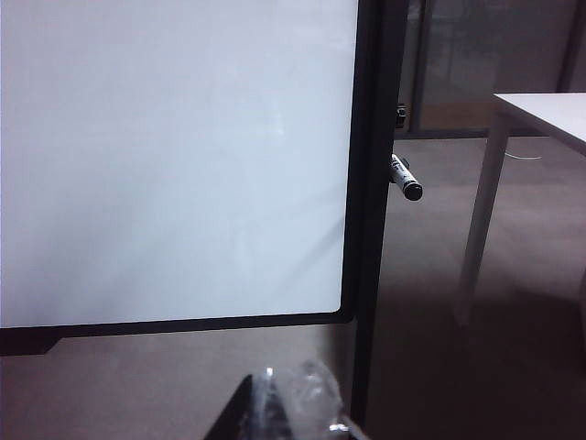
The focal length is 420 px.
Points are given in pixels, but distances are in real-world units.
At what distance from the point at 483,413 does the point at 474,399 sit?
0.146 feet

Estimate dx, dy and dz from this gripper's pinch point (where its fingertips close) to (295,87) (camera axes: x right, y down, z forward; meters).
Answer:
(0.006, -0.148, 0.258)

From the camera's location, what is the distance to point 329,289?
455 millimetres

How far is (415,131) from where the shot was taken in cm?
294.4

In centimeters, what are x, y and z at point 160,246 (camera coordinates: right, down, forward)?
(-13.6, 2.7, 41.3)

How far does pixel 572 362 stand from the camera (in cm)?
125.3

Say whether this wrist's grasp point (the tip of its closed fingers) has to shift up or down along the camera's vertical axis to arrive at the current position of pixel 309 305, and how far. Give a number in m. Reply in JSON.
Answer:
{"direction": "down", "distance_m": 0.060}

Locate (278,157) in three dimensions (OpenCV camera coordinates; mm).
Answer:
(-18, -56, 381)

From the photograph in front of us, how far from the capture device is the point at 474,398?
3.797 ft

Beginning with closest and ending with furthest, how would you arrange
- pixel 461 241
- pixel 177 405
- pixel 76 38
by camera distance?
pixel 76 38, pixel 177 405, pixel 461 241

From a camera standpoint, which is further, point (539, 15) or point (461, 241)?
point (539, 15)

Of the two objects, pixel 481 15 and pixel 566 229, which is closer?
pixel 566 229

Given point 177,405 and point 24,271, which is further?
point 177,405

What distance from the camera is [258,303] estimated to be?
45.5 cm

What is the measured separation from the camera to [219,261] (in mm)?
427

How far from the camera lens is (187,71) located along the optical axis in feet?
1.119

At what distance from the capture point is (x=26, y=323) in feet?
1.446

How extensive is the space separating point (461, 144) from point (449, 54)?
2.022 ft

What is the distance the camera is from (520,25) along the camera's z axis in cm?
263.7

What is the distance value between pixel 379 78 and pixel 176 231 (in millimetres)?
234

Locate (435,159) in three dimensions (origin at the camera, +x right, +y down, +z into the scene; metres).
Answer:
(0.897, -0.389, 2.729)

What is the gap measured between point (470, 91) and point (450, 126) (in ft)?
0.836

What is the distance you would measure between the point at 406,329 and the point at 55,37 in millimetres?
1296

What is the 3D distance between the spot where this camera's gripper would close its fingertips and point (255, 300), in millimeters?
362

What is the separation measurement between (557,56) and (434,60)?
0.804m

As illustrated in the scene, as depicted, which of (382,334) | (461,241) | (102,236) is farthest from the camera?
(461,241)

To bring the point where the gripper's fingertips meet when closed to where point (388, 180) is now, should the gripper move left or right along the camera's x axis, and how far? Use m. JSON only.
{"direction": "right", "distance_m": 0.093}
